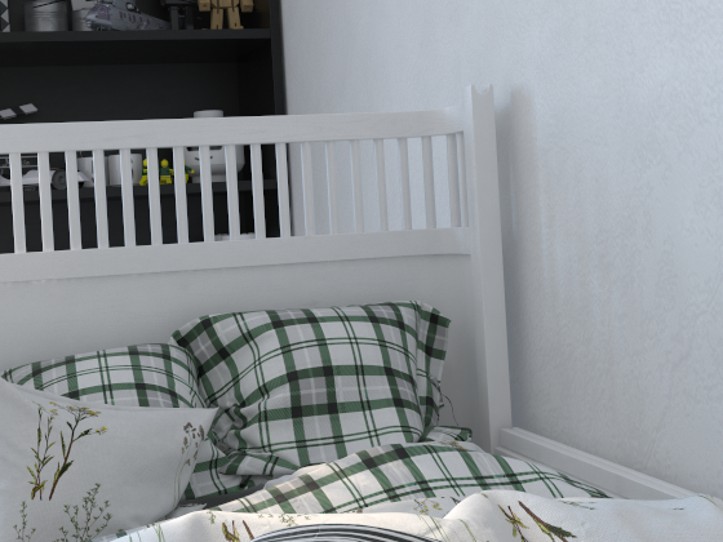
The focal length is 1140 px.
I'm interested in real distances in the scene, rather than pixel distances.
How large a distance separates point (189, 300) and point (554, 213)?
43 cm

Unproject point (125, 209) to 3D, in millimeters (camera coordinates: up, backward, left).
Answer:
(70, -1301, 271)

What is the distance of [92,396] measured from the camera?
1121 mm

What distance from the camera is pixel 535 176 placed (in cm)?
128

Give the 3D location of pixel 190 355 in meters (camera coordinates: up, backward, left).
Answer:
(-0.09, -1.26, 0.19)

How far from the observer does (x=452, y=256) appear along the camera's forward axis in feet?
4.58

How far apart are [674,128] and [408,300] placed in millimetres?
478

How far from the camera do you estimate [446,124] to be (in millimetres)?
1381

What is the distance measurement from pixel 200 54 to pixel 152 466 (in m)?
1.52

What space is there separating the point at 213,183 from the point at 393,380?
109cm

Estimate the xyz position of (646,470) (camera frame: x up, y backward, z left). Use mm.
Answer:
(-187, -1106, -267)

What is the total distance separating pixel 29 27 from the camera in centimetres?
234

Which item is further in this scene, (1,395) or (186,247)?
(186,247)

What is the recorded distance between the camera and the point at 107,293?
4.26 ft

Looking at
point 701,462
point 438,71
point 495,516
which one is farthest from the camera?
point 438,71

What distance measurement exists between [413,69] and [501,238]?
0.35 metres

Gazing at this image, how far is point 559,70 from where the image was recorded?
1.20 metres

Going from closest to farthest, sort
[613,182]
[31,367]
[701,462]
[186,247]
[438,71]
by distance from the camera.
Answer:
[701,462], [613,182], [31,367], [186,247], [438,71]

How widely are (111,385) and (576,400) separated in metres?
0.48

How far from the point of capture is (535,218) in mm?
1284

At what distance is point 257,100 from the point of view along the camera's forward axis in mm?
2406

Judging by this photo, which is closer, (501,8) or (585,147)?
(585,147)

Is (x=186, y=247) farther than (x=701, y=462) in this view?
Yes
